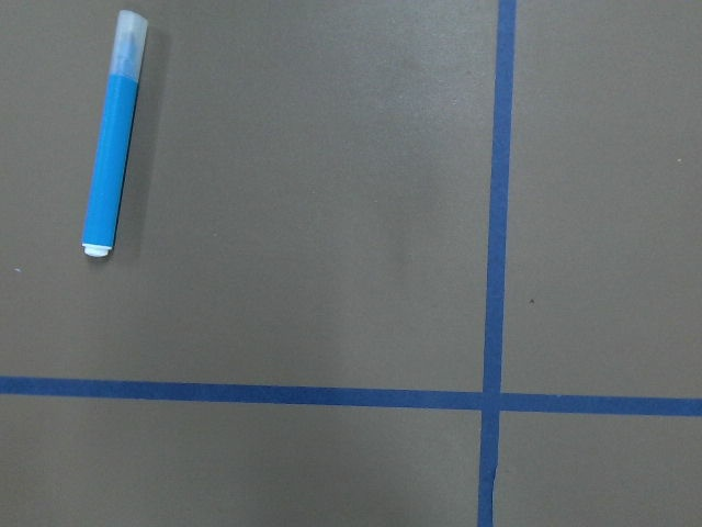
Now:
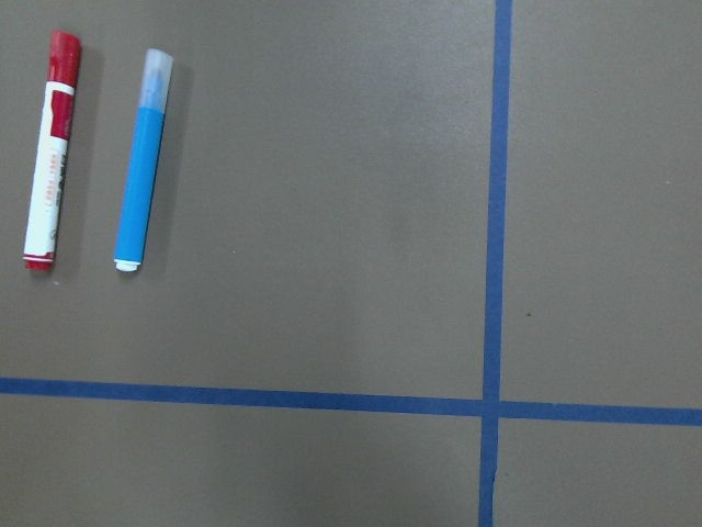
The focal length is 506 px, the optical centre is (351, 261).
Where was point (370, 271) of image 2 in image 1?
[363, 256]
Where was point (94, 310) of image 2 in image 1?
[62, 298]
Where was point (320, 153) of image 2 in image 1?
[310, 127]
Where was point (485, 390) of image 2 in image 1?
[485, 382]
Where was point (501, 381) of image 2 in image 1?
[503, 372]
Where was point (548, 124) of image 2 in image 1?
[555, 98]
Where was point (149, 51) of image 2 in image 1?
[121, 12]
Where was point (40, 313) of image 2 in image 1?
[1, 301]
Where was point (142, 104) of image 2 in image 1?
[113, 71]
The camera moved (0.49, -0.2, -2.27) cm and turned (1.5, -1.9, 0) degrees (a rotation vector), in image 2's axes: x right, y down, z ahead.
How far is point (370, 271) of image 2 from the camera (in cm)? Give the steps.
Same point in image 1: (363, 256)
Lens distortion: small
Corrected for the turn = (363, 256) rotated by (-1.5, 1.9, 0) degrees = (380, 269)
Shift in x = 380 - 370 = 10 px
Pixels from centre = 380 - 351 = 29 px
Depth = (focal length * move right - pixels from centre * move ahead) / shift = (506 * 0.49 - 29 * (-2.27)) / 10 = (247.94 - (-65.83)) / 10 = 313.77 / 10 = 31.4 cm
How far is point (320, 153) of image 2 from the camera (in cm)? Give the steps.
Same point in image 1: (310, 127)
Lens distortion: small
Corrected for the turn = (310, 127) rotated by (-1.5, 1.9, 0) degrees = (327, 141)
Shift in y = 141 - 153 = -12 px
Pixels from centre = 141 - 261 = -120 px
Depth = (focal length * move down - pixels from centre * move ahead) / shift = (506 * (-0.2) - (-120) * (-2.27)) / (-12) = (-101.2 - 272.4) / (-12) = -373.6 / (-12) = 31.1 cm
